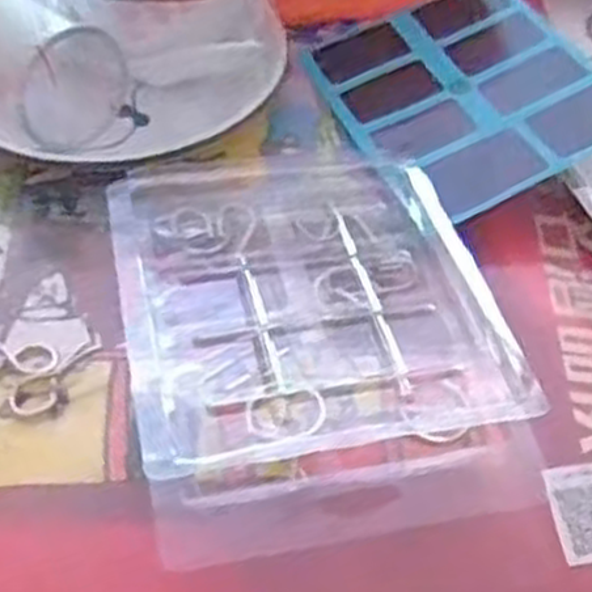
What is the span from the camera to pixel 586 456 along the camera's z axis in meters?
0.349

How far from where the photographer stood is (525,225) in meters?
0.431

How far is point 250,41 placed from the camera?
462mm

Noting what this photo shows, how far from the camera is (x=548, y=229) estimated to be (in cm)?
43.2

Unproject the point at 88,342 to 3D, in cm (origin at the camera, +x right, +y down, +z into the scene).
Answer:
(-7.7, 1.9, 38.1)

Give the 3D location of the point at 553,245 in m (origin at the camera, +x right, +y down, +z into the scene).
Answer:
(0.112, -0.021, 0.425)

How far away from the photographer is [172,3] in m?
0.435

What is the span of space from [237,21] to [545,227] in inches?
6.42

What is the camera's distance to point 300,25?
1.693ft

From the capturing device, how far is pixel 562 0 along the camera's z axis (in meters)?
0.548

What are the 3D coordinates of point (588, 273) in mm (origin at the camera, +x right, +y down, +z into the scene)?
(124, -9, 413)

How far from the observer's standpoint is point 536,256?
16.56 inches

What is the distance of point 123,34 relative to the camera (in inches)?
17.12
